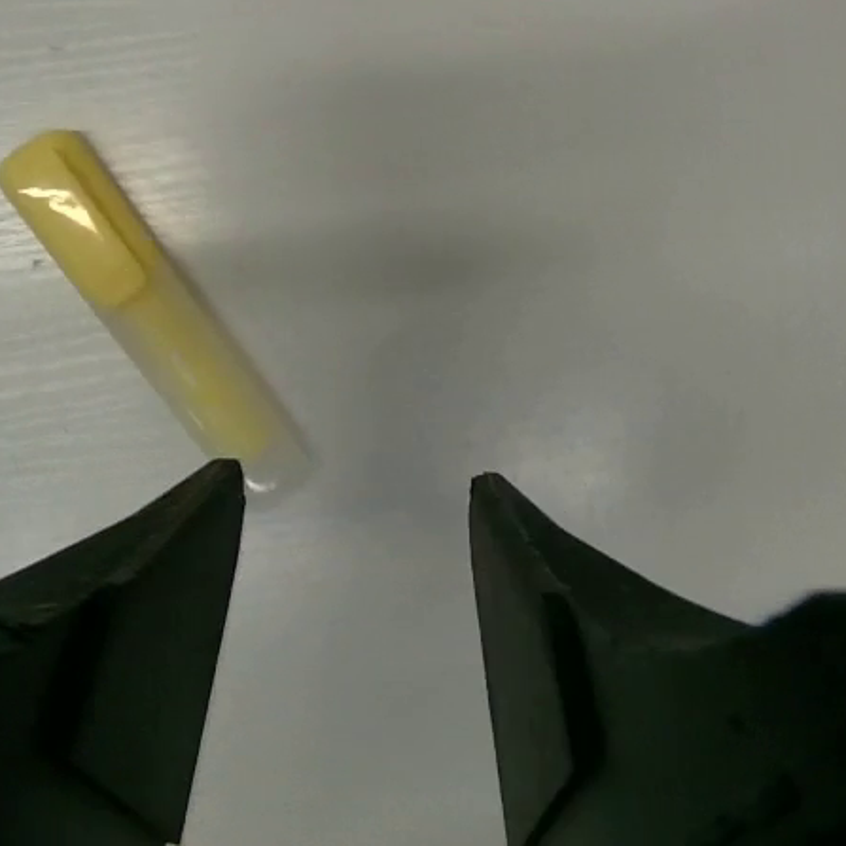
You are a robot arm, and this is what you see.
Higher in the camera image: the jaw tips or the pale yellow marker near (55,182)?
the pale yellow marker near (55,182)
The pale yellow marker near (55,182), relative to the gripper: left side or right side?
left
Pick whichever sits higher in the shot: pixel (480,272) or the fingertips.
pixel (480,272)
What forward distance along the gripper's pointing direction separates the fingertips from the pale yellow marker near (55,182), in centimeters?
7.3 cm
